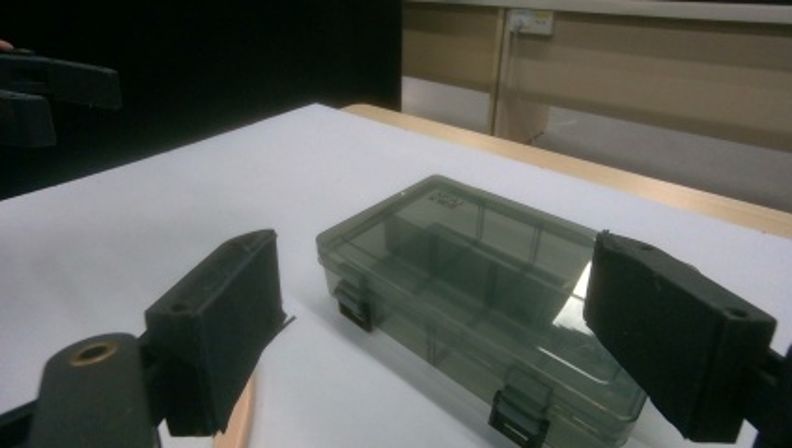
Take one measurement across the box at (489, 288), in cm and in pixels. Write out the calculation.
Physical size ≈ 20.1 cm
Edge pixels: (377, 205), (642, 402)
Apparent size = √((642 − 377)² + (402 − 205)²) = 330 px
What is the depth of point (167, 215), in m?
0.385
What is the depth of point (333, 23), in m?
1.247
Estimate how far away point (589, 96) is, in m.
1.515
